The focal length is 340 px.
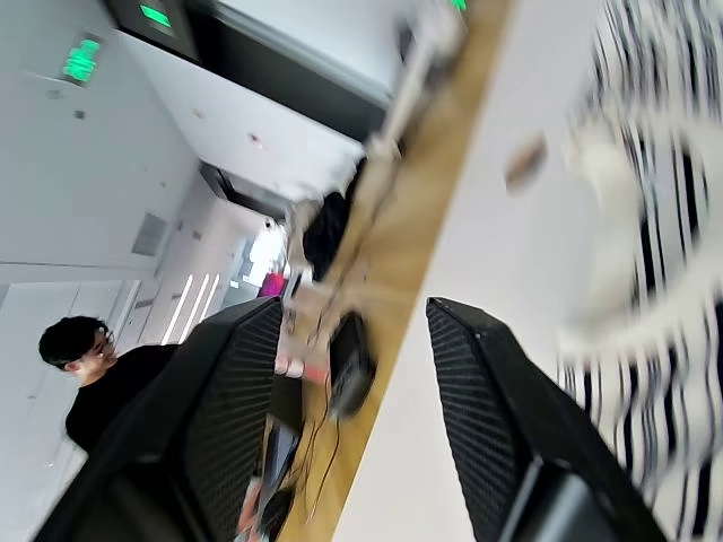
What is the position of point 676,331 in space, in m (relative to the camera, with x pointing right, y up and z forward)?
(0.148, -0.020, 0.162)

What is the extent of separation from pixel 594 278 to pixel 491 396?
7.78 inches

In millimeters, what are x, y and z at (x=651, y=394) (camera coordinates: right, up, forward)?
(137, -50, 163)

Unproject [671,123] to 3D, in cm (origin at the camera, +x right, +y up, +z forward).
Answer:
(18.1, 9.8, 19.9)

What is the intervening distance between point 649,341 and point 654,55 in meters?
0.20

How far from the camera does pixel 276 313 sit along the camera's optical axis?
0.323 ft

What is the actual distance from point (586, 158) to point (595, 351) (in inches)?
5.97

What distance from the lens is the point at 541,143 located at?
319mm

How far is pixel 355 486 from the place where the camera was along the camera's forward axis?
420mm

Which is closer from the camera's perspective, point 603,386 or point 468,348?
point 468,348

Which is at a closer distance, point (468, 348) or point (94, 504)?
point (94, 504)

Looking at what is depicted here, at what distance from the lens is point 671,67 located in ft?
0.69

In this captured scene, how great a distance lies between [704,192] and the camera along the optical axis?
0.557 feet

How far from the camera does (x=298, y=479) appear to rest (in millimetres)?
688

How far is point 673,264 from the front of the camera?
0.17m

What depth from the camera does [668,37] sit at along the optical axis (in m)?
0.22

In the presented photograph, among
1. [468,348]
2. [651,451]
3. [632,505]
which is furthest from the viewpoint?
[651,451]

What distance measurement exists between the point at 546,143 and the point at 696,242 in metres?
0.18

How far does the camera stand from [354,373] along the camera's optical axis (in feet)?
1.61

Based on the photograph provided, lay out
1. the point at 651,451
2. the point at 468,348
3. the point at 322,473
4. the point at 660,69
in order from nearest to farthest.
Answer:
the point at 468,348
the point at 651,451
the point at 660,69
the point at 322,473

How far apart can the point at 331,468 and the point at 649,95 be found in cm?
55.4

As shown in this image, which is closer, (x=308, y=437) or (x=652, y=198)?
(x=652, y=198)

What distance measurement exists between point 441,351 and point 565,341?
0.546 ft
